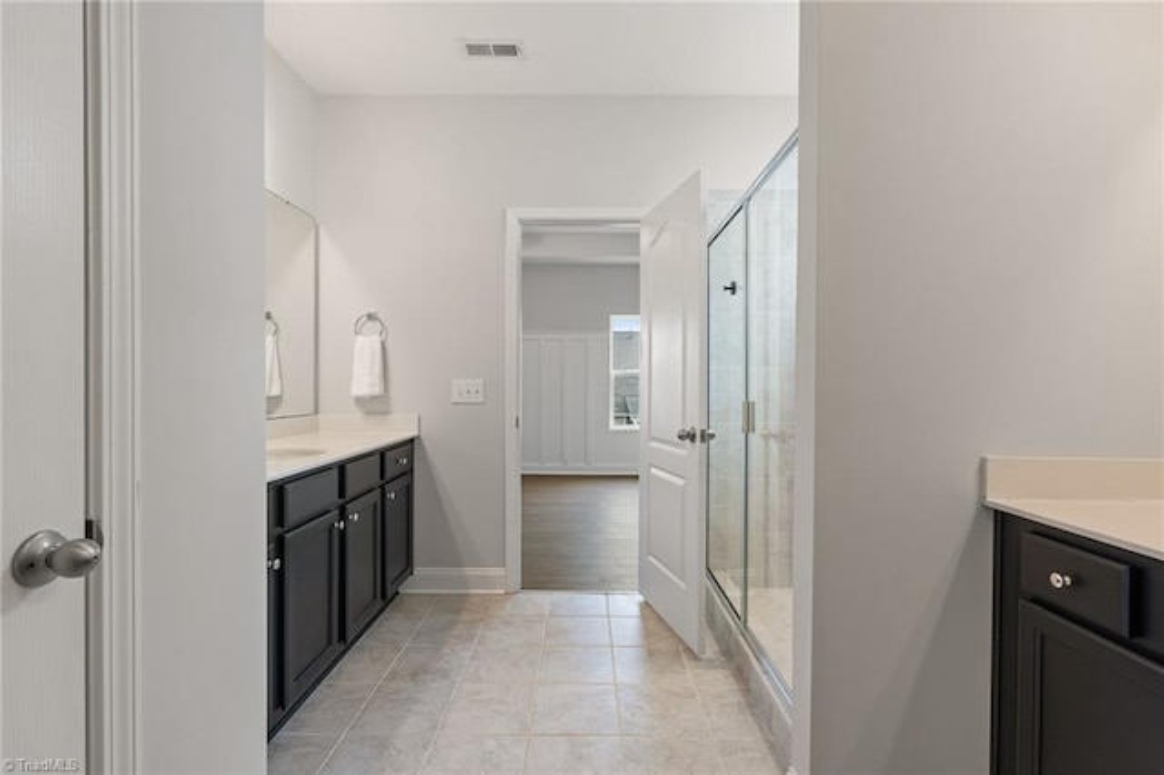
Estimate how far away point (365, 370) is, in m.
3.25
